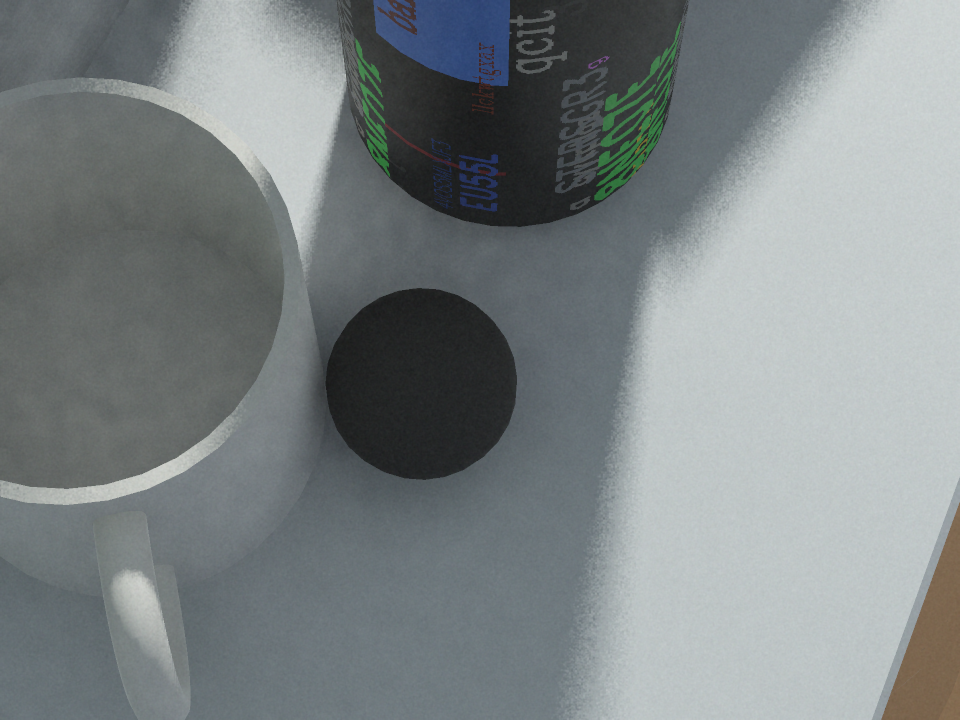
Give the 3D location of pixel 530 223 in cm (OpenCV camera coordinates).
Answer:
(1.1, -3.0, 51.7)

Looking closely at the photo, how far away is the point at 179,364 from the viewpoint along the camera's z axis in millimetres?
510

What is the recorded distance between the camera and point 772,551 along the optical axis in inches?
19.72

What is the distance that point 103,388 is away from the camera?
20.01 inches

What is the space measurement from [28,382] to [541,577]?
11.8cm

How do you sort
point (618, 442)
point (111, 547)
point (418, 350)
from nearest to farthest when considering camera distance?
point (111, 547) < point (418, 350) < point (618, 442)

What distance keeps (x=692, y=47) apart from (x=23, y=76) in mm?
150

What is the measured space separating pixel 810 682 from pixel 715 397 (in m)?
0.065

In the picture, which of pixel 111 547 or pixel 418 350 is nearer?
pixel 111 547

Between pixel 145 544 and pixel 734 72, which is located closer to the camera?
pixel 145 544

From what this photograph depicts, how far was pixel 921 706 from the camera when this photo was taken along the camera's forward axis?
135.5 cm

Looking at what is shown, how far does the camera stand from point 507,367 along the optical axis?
1.587 ft

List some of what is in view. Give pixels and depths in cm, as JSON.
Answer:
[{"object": "ball", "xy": [421, 383], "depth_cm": 47.2}]

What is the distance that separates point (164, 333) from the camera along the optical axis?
1.681ft

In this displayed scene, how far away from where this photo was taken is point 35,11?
0.493 metres

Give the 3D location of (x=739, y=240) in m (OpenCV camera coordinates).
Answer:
(0.057, -0.026, 0.523)

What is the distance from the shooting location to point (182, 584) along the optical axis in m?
0.496

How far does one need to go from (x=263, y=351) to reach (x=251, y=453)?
2.57 inches
